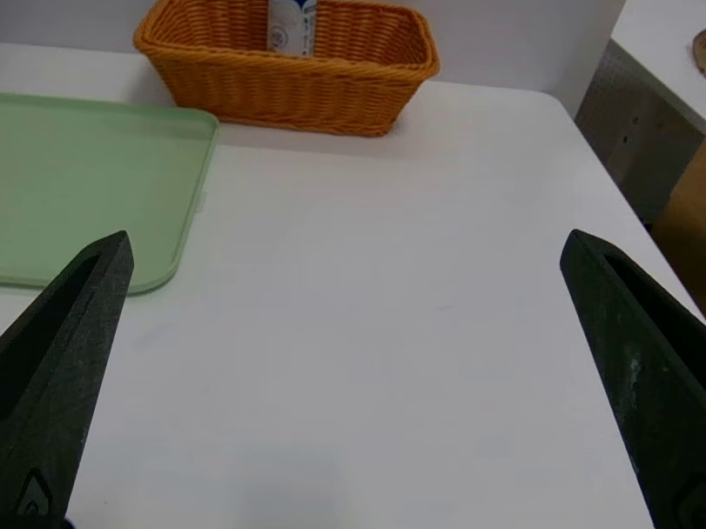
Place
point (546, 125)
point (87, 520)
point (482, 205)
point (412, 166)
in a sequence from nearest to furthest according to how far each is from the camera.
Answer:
point (87, 520)
point (482, 205)
point (412, 166)
point (546, 125)

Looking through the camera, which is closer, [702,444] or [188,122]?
[702,444]

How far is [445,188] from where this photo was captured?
543mm

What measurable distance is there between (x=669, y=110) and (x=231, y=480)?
0.998 metres

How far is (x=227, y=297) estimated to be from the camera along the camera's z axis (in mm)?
395

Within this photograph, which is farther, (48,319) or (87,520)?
(87,520)

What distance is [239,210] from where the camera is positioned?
472 millimetres

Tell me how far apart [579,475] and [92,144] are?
0.478m

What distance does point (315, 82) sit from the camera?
1.746 ft

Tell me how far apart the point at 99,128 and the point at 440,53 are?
415 mm

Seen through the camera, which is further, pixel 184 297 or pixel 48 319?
pixel 184 297

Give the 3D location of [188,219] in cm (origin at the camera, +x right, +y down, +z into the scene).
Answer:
(-13.3, -3.6, 44.6)

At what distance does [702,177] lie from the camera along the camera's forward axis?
238.3cm

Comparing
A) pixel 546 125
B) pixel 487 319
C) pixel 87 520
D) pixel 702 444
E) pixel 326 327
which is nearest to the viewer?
pixel 702 444

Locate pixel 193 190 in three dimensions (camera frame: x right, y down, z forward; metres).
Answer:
(-0.139, -0.065, 0.483)

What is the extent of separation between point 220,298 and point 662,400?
337mm

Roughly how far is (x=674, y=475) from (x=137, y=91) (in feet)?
2.120

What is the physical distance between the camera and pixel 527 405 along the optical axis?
0.363m

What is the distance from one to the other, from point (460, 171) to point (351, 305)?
0.746 feet

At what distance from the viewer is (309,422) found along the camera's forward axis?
0.330 meters

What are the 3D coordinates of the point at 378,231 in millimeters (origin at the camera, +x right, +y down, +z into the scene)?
(20, -27, 477)

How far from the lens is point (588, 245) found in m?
0.113

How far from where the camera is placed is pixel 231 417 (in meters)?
0.323
